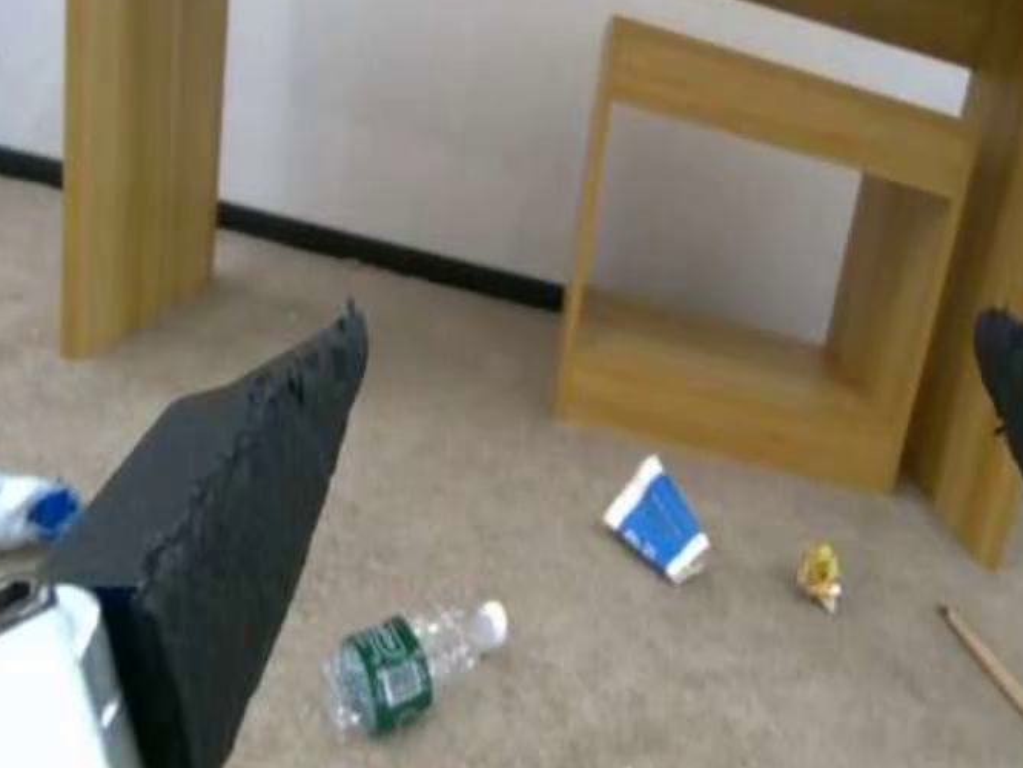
The true length of the bottle at (406,670), not its pixel size, is 16.7 cm.
The bottle at (406,670) has a depth from the camera of 62.9 cm.
